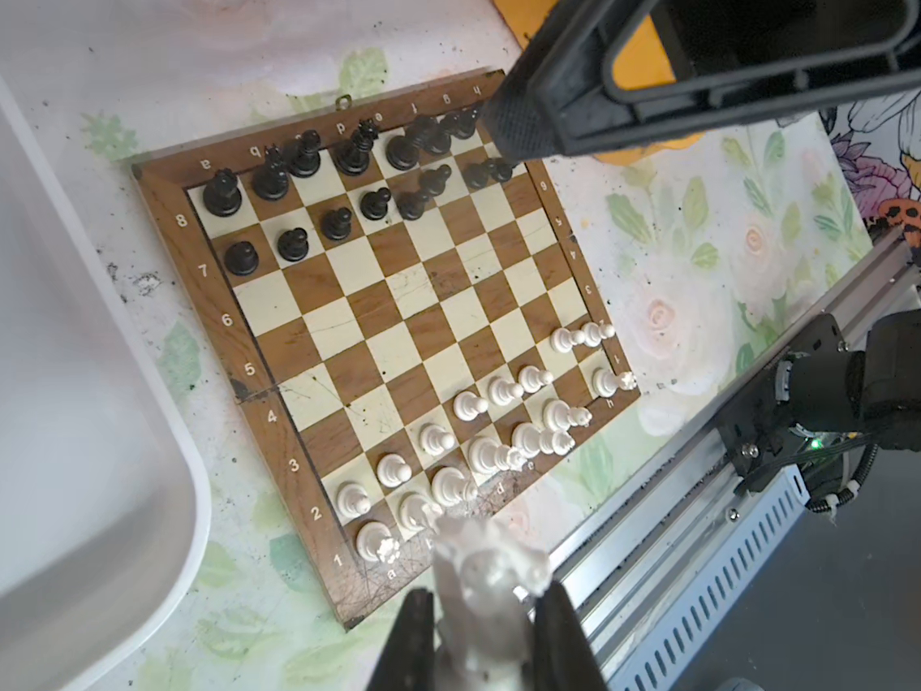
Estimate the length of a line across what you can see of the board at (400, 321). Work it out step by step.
Actual span: about 23.5 cm
Endpoints: (236, 398), (574, 241)
Span in the image = sqrt((574 - 236)^2 + (398 - 241)^2) = 373 px
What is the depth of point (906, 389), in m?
0.374
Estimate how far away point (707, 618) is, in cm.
41.2
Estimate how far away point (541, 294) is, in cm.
36.9
